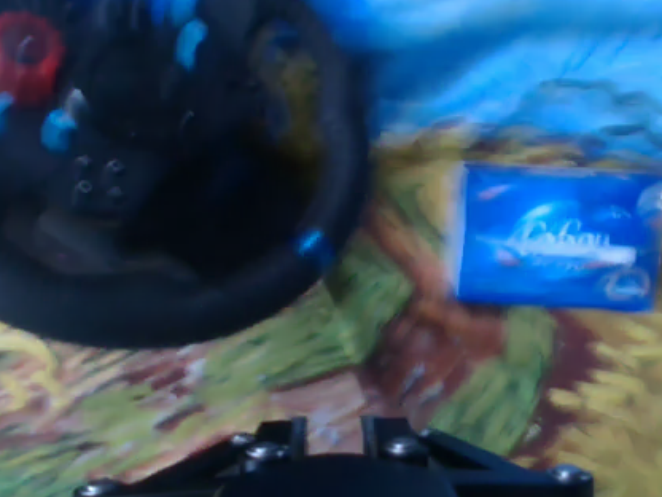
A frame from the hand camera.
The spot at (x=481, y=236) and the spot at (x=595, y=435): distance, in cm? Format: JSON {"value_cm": 16.7}
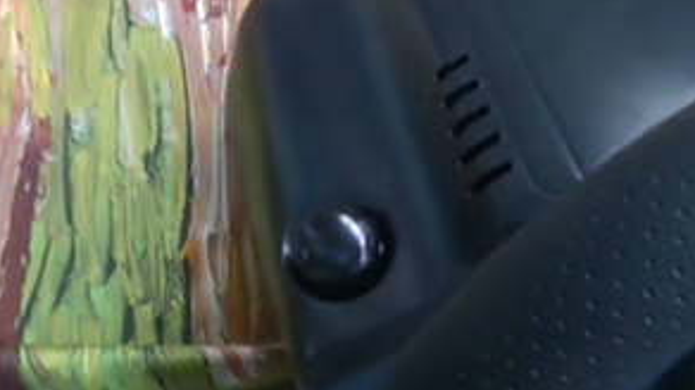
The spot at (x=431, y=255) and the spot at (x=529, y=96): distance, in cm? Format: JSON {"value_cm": 5.0}
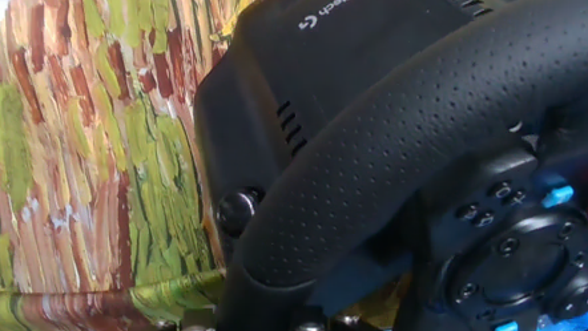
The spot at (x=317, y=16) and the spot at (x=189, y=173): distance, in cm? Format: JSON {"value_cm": 16.5}
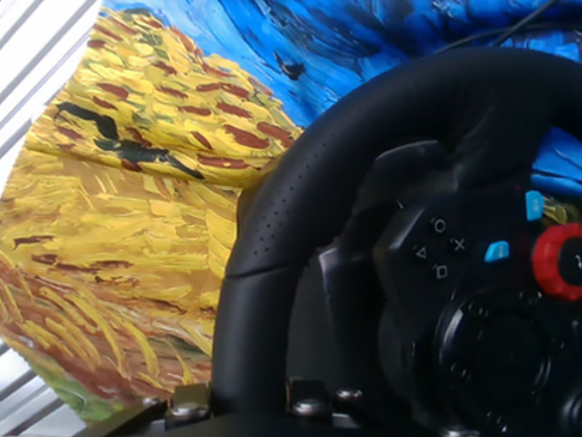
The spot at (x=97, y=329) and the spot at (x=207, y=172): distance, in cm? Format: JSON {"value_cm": 20.8}
